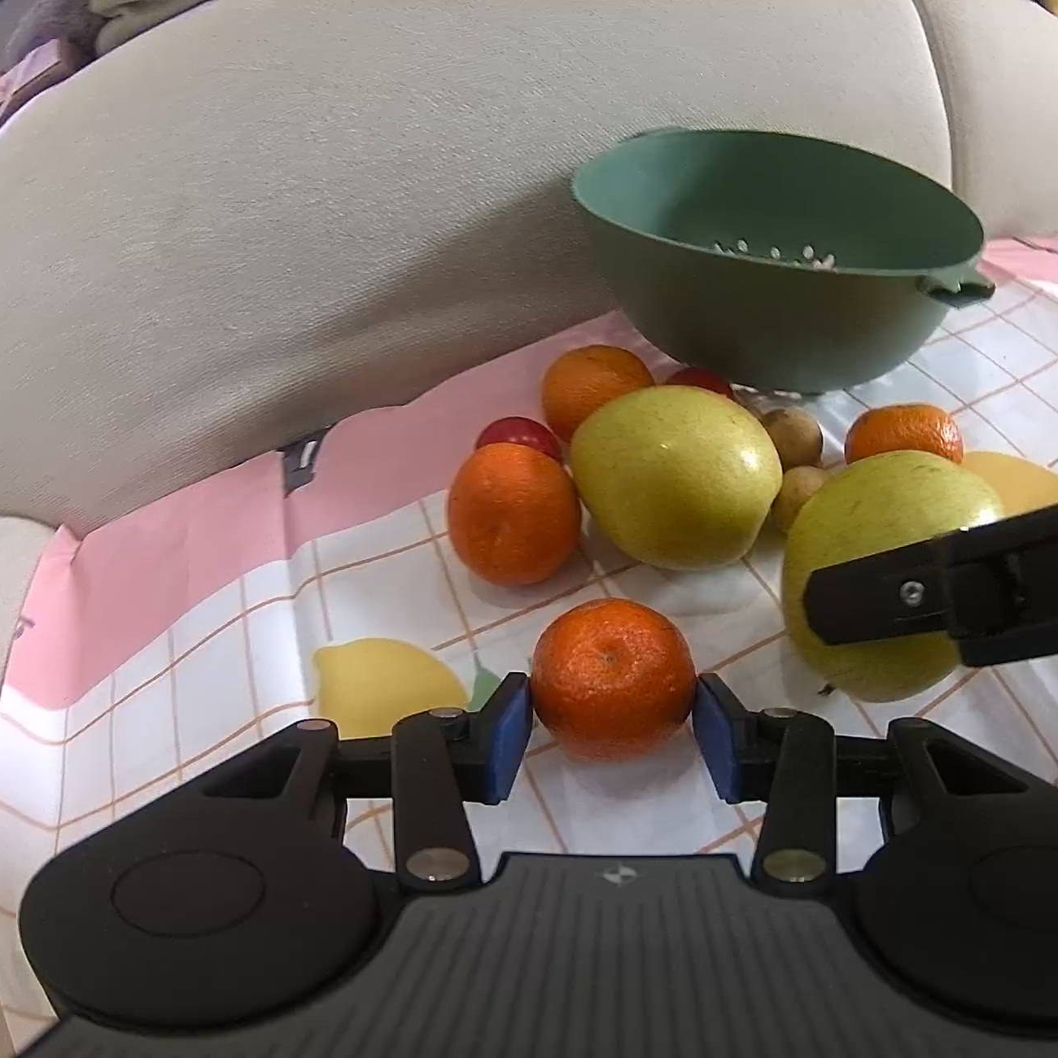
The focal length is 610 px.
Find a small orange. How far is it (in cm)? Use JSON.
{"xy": [614, 678], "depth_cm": 13.5}
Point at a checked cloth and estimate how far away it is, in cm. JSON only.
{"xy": [209, 652], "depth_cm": 20.0}
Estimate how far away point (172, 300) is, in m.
0.240
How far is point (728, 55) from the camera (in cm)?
28.8
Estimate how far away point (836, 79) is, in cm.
31.7
